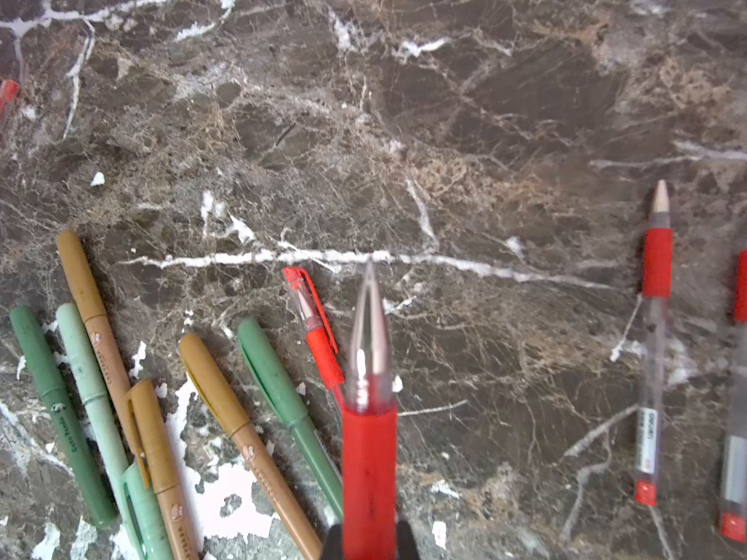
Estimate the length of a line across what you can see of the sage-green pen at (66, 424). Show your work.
Actual size ~ 13.8 cm
Edges: (18, 306), (107, 525)
Size in the image = sqrt((107 - 18)**2 + (525 - 306)**2) = 236 px
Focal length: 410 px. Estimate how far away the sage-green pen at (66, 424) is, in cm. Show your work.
Depth = focal length * actual size / size in the image = 410 * 13.8 / 236 = 24.0 cm
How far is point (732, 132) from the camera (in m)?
0.192
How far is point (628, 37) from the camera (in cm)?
20.7
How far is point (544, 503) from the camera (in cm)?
18.9
